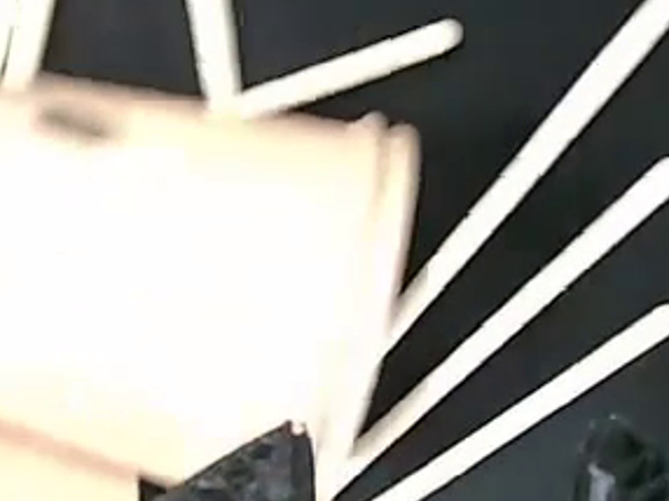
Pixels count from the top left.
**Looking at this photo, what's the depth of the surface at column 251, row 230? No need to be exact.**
7 inches.

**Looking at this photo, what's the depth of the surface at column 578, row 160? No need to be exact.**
9 inches.

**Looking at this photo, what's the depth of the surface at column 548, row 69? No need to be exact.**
9 inches.

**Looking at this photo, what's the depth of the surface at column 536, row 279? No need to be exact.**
9 inches.

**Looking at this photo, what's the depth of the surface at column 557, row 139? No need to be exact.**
9 inches.

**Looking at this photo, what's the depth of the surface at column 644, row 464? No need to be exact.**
5 inches.

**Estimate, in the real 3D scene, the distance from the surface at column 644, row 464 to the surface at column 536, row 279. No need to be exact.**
4 inches.

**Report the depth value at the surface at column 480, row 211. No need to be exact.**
9 inches.

